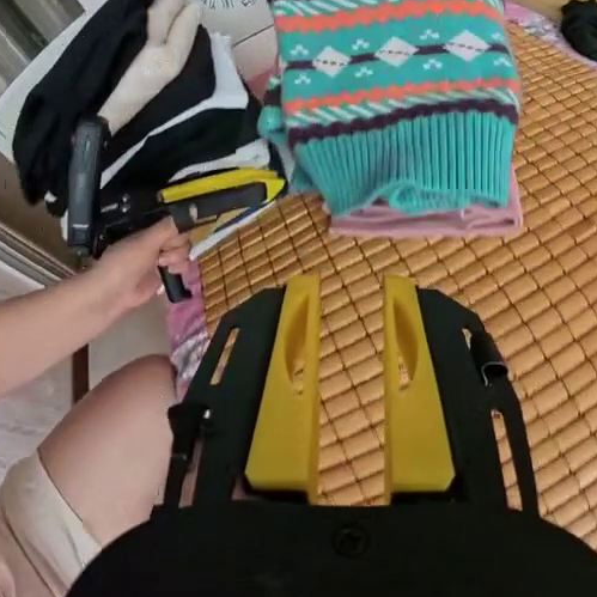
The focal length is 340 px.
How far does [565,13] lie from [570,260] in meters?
0.659

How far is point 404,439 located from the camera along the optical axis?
6.6 cm

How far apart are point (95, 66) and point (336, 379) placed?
386 mm

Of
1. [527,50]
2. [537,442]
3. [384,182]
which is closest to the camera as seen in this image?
[537,442]

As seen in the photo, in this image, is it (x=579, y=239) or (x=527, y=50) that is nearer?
(x=579, y=239)

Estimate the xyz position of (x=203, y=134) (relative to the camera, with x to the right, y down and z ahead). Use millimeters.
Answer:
(-114, -185, 355)

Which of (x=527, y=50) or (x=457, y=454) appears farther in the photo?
(x=527, y=50)

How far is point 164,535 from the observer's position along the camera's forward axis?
4.8cm

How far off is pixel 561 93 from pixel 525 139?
0.509ft

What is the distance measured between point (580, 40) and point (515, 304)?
617 millimetres

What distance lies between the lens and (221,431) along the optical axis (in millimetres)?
72

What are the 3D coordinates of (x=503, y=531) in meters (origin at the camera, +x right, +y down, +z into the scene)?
(0.032, 0.040, 0.041)

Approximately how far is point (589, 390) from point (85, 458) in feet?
1.860

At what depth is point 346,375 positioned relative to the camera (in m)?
0.352

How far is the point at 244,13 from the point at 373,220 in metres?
0.656

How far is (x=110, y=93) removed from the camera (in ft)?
0.859

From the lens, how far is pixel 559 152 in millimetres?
345

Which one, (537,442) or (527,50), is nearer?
(537,442)

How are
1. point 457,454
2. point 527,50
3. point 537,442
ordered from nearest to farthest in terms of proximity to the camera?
point 457,454, point 537,442, point 527,50

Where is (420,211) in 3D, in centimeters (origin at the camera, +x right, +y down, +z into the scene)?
(13.4, -9.6, 34.6)

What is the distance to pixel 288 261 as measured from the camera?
44.5 cm

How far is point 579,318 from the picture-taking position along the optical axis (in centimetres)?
27.1

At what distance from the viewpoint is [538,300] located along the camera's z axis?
296mm
